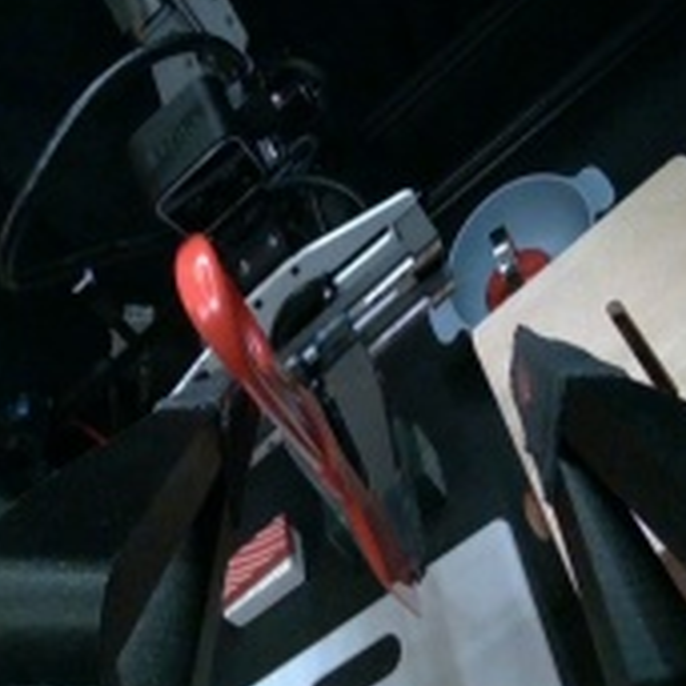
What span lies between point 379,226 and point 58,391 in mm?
727

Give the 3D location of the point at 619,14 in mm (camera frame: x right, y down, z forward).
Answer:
(277, -246, 611)

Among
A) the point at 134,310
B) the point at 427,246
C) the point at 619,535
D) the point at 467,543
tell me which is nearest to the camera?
the point at 619,535

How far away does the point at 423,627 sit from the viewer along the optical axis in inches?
18.06

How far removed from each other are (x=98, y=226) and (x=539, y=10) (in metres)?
0.562

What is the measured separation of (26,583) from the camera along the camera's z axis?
0.074 metres

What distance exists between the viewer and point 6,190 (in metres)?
0.739

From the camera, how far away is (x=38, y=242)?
0.782 meters

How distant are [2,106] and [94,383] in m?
0.311

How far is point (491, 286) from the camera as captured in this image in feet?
1.630

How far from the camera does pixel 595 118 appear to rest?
0.579m

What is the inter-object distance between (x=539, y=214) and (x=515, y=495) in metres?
0.175

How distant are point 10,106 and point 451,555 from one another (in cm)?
59.3

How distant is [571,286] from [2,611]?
13.87 inches

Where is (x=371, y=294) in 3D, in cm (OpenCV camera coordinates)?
(1.4, -1.8, 31.4)

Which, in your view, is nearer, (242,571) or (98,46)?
(242,571)

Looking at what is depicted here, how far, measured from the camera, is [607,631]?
10.7 centimetres

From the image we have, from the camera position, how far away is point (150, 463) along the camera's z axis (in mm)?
96

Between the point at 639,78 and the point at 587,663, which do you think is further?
the point at 639,78

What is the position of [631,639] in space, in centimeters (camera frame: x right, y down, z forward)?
(4.8, 3.7, 10.5)

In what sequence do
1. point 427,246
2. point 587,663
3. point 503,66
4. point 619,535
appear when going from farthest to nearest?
point 503,66, point 587,663, point 427,246, point 619,535

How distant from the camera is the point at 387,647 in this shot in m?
0.469

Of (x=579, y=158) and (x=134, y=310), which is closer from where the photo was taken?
(x=579, y=158)
